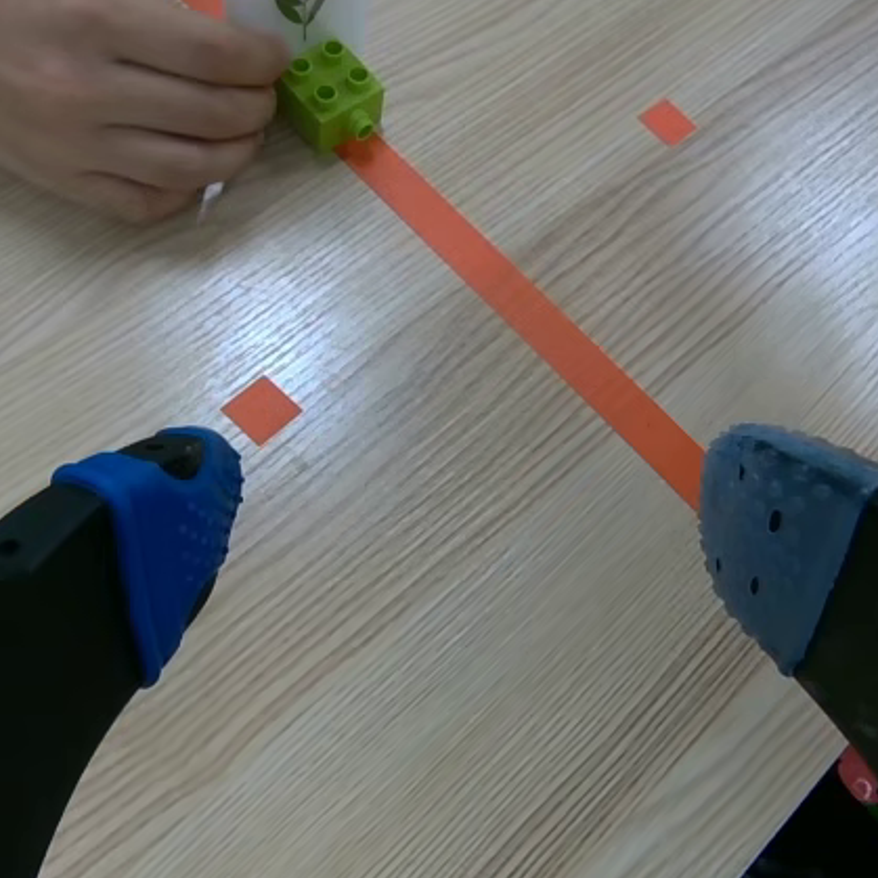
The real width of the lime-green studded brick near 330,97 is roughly 3.9 cm.
